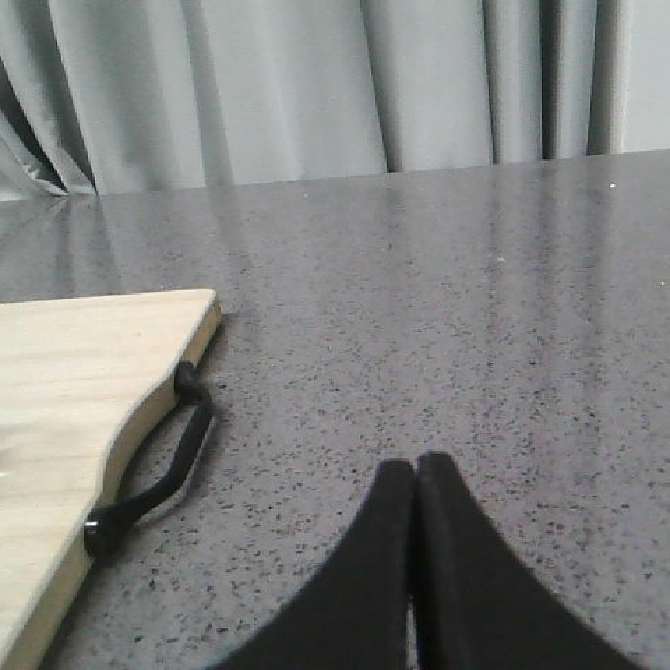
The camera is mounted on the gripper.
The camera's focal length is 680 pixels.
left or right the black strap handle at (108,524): Left
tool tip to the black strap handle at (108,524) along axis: 3.4 inches
